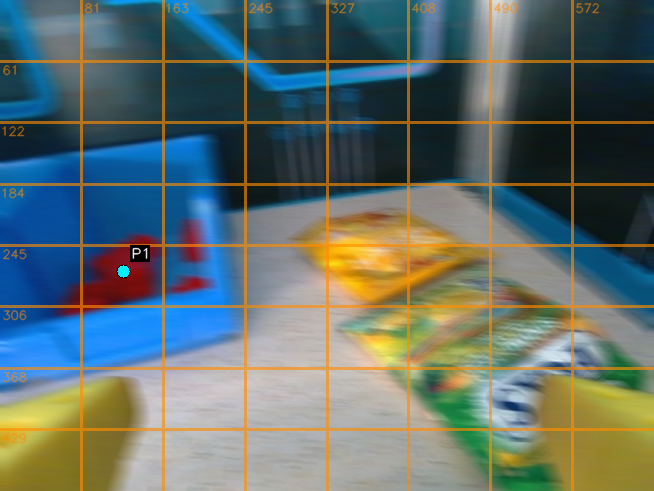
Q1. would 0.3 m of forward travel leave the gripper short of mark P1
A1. no

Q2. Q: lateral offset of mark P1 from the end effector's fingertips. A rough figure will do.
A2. left by 0.18 m

